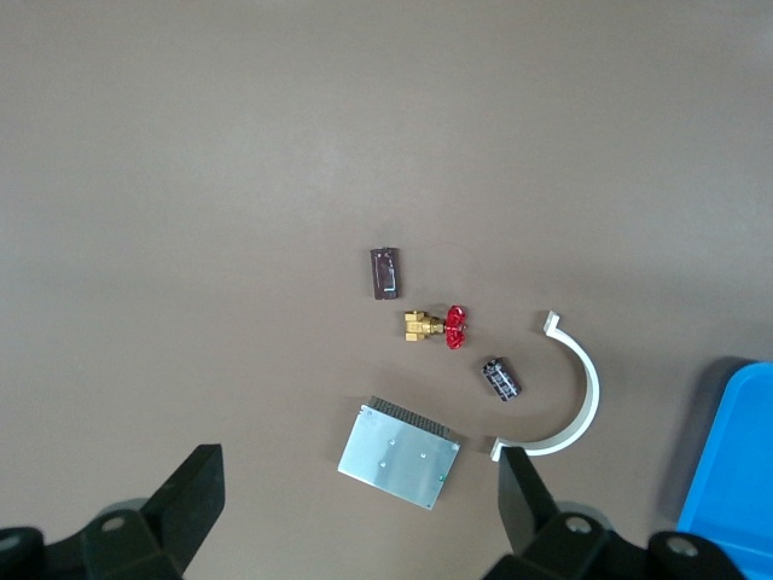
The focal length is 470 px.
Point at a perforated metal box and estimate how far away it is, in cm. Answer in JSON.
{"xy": [399, 452], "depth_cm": 58.2}
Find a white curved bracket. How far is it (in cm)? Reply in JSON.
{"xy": [564, 438], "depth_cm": 56.8}
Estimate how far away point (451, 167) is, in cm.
55.8
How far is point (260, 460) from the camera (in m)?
0.651
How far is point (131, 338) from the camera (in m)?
0.649
